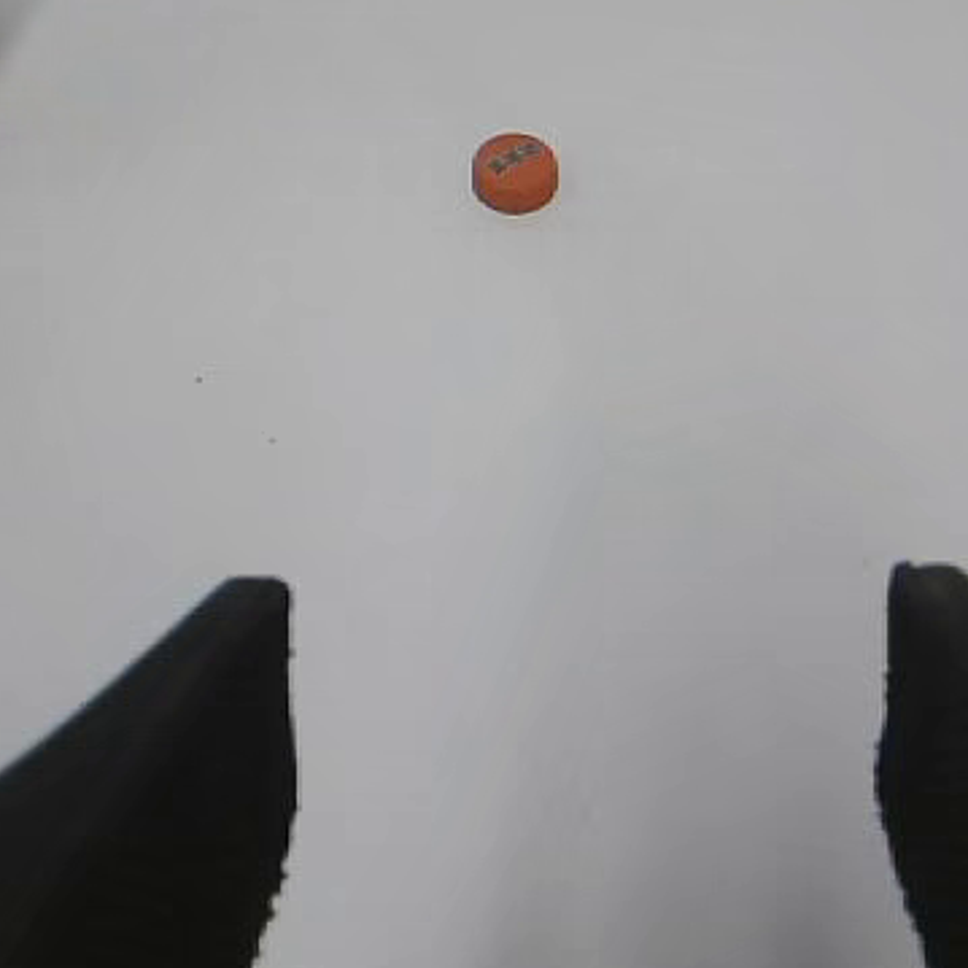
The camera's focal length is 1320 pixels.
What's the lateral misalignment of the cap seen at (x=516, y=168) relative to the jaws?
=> 0.02 metres left
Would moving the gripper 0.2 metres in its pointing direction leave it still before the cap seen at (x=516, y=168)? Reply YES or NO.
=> YES
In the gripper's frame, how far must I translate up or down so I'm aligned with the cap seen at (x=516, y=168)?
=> 0.04 metres down
